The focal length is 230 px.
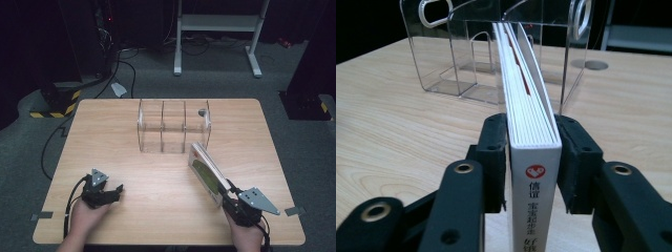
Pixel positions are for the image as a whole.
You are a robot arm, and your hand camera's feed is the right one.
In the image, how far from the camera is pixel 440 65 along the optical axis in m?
0.411

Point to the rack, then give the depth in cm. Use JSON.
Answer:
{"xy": [461, 58], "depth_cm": 33.8}

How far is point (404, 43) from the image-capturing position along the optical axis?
645mm

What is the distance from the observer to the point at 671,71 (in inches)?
15.43

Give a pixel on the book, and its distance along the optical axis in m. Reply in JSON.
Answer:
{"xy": [526, 104], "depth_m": 0.098}

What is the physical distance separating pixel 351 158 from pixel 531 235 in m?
0.254

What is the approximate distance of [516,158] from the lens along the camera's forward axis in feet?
0.259

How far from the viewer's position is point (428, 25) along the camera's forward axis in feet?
1.194

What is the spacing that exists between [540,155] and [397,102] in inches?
13.64

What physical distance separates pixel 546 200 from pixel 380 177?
21.0 centimetres

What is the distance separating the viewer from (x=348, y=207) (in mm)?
213

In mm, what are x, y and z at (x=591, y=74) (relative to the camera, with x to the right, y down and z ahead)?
(157, -93, 404)

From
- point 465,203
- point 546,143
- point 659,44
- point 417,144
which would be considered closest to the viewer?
point 465,203

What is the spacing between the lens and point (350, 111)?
0.355 meters

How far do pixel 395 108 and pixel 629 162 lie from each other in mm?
326

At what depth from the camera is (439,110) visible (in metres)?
0.339

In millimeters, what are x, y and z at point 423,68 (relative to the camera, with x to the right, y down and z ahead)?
(-132, -94, 378)

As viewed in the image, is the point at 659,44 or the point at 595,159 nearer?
the point at 595,159

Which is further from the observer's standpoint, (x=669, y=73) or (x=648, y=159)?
(x=669, y=73)
